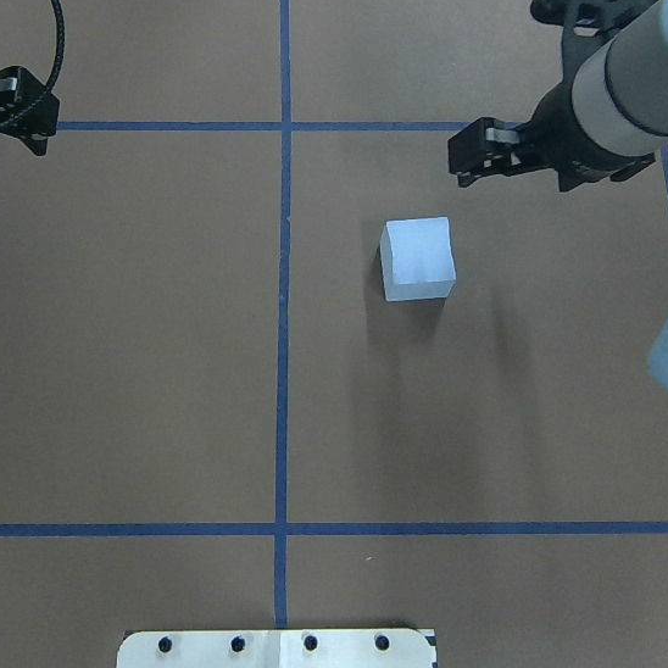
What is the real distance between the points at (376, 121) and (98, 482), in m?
0.45
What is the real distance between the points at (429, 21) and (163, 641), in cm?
67.2
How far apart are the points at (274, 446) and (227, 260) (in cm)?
18.8
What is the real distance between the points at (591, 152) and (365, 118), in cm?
36.1
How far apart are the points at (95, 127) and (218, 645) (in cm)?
51.3
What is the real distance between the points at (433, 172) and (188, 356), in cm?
31.2
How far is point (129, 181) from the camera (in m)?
0.88
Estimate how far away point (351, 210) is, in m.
0.86
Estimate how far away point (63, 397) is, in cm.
79.5
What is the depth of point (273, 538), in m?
0.76
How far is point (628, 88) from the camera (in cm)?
50.7
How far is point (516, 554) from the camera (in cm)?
75.6
